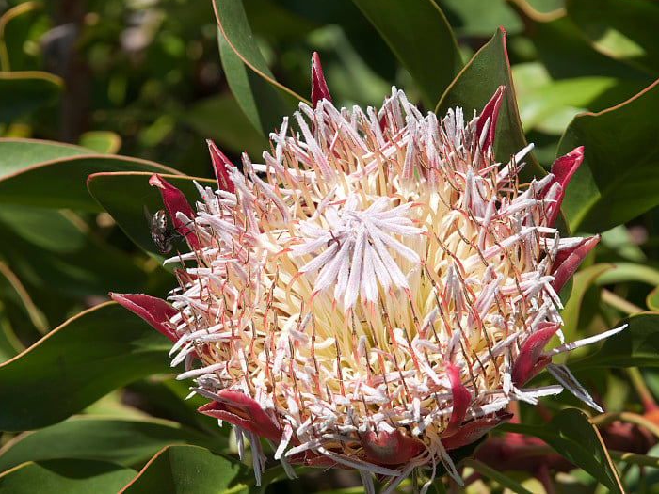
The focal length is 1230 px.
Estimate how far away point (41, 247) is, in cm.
44.3
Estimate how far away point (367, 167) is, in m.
0.32
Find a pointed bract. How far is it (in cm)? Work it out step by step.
Pixel: (563, 179)
Edge pixels: (548, 224), (576, 147)
Size in pixels = sqrt((576 - 548)^2 + (224 - 147)^2) = 82 px
True size ≈ 2.0 cm
Distance from the camera = focal length * true size / size in pixels = 1230 * 2.0 / 82 = 30.0 cm
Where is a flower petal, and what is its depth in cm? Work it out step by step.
Pixel: (242, 414)
Edge pixels: (213, 400), (281, 433)
Size in pixels = sqrt((281 - 213)^2 + (433 - 400)^2) = 76 px
True size ≈ 1.8 cm
Distance from the camera = focal length * true size / size in pixels = 1230 * 1.8 / 76 = 29.1 cm
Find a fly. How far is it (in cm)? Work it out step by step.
Pixel: (160, 231)
Edge pixels: (145, 206), (168, 252)
Size in pixels = sqrt((168 - 145)^2 + (252 - 206)^2) = 51 px
True size ≈ 1.4 cm
Distance from the camera = focal length * true size / size in pixels = 1230 * 1.4 / 51 = 33.8 cm
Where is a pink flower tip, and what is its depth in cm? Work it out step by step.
Pixel: (318, 82)
Edge pixels: (314, 52), (315, 107)
Size in pixels = sqrt((315 - 314)^2 + (107 - 52)^2) = 55 px
True size ≈ 1.5 cm
Distance from the camera = focal length * true size / size in pixels = 1230 * 1.5 / 55 = 33.5 cm
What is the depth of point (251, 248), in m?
0.31
